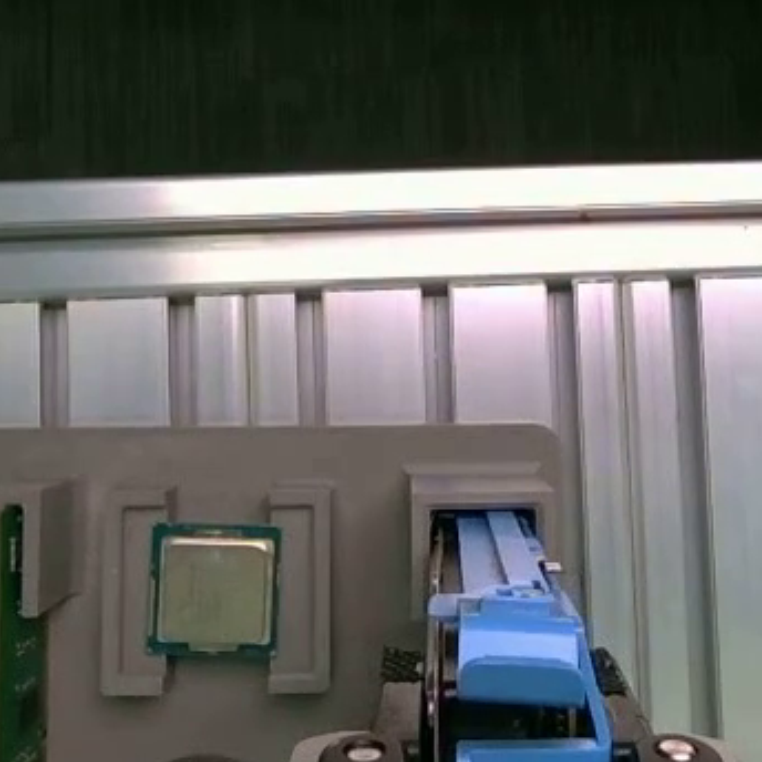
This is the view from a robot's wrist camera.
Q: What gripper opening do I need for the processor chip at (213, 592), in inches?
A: ~1.4 in
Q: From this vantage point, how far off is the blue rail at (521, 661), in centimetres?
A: ~12.5 cm
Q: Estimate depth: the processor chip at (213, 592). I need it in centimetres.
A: ~24.8 cm
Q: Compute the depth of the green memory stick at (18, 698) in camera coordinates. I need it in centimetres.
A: ~24.2 cm
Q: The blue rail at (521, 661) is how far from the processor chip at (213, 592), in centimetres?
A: ~14.9 cm
